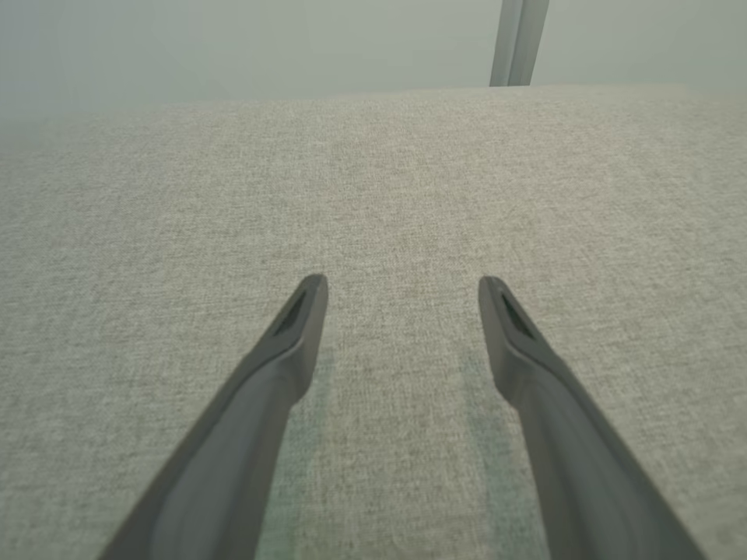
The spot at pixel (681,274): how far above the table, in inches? 0 inches
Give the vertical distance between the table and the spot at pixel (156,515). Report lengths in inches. 2 inches
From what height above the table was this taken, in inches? 4 inches
